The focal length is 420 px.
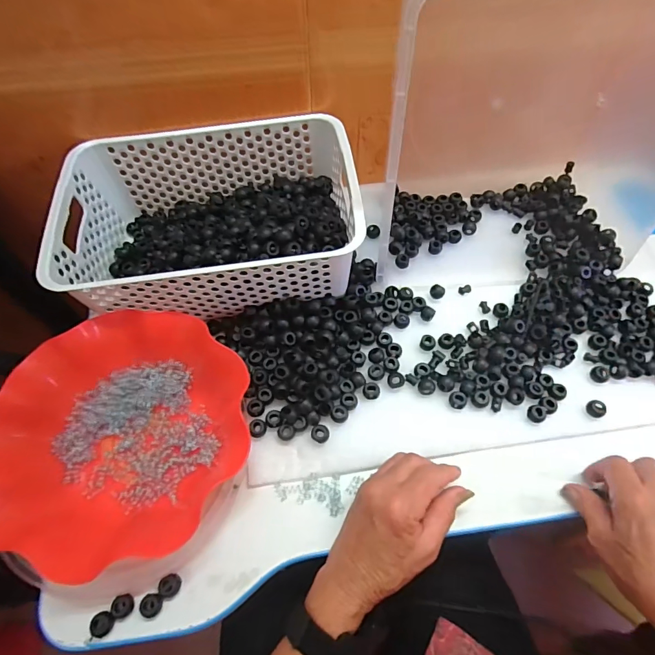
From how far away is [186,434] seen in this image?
421 millimetres

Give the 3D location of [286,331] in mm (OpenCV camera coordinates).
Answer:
(-44, 4, 454)

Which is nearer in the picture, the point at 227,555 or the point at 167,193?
the point at 227,555

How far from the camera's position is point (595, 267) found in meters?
0.486

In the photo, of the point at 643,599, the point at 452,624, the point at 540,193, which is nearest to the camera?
the point at 643,599

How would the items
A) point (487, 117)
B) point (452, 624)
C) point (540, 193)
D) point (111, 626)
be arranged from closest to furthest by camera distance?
point (111, 626)
point (452, 624)
point (487, 117)
point (540, 193)

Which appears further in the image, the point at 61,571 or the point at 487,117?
the point at 487,117

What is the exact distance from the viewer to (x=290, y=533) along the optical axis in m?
0.390

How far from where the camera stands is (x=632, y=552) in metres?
0.314

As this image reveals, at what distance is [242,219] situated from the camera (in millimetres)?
474

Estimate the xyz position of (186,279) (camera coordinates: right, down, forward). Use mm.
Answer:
(-135, -46, 407)

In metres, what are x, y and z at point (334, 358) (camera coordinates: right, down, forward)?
(0.008, 0.033, 0.444)

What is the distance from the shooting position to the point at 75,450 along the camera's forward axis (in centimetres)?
41.2

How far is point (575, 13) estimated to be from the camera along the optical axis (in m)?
0.418

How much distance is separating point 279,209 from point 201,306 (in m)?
0.134

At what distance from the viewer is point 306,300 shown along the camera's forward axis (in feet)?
1.527

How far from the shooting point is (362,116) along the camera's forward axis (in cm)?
51.1

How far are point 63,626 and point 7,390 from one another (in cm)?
20.6

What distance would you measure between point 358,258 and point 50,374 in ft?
1.149

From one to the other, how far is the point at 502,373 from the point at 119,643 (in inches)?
16.75

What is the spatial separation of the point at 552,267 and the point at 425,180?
0.631ft

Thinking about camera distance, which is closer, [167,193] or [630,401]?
[630,401]

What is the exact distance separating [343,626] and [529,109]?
1.865 feet
